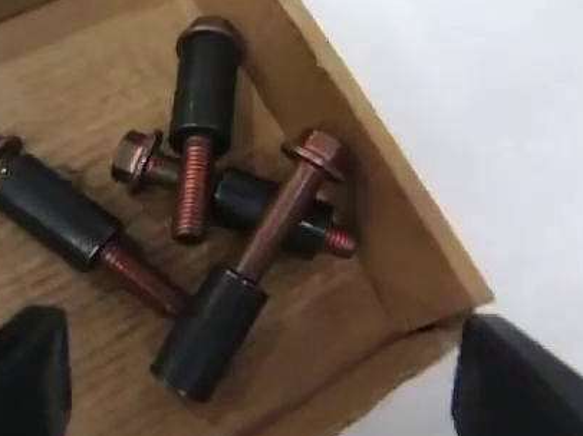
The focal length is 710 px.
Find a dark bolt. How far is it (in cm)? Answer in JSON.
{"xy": [28, 190], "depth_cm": 18.7}
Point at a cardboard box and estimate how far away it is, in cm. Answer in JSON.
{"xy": [28, 16], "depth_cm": 21.9}
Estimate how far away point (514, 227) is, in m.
0.227
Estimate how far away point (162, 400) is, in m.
0.192
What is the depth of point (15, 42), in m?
0.216
